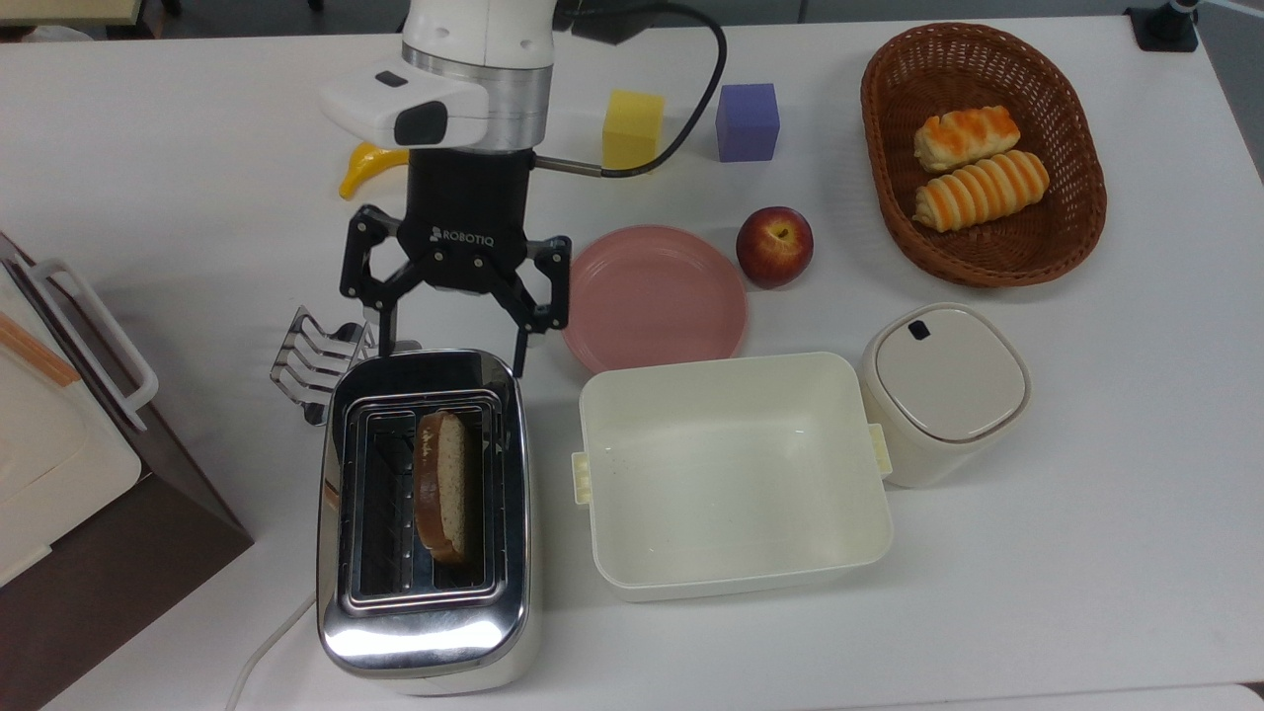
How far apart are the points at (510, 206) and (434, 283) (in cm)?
8.1
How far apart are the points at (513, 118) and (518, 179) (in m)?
0.044
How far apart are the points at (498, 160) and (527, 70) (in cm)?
5.7
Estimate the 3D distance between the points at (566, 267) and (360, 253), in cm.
13.3
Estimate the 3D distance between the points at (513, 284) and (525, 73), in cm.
15.4
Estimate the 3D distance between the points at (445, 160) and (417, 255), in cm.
8.0
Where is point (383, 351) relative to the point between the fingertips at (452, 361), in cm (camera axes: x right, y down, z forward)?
-4.4, -0.8, -1.6
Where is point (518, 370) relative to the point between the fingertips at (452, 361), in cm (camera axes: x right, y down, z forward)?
4.8, 0.6, -1.0
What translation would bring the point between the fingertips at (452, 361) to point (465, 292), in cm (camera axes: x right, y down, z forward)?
1.6, -4.6, -3.7
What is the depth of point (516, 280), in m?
0.600
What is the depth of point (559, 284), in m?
0.578
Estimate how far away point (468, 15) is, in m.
0.472
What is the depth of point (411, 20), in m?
0.490
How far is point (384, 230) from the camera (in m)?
0.569
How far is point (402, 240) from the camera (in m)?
0.566
